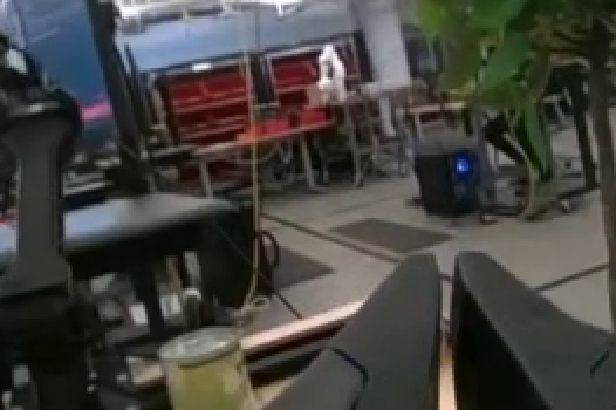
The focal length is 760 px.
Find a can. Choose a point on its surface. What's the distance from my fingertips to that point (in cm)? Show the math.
Where the fingertips would meet: at (449, 285), depth ≈ 10.9 cm
Can: at (202, 354), depth ≈ 61.3 cm
Forward = object depth - fingertip depth = 61.3 - 10.9 = 50.4 cm
Right of the fingertips ≈ -15.1 cm
Down from the fingertips ≈ 14.2 cm
Straight-line distance = √(forward² + right² + down²) = √(50.4² + (-15.1)² + 14.2²) = 54.5 cm
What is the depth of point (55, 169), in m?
0.78
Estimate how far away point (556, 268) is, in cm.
379.5
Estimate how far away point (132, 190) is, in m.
1.48
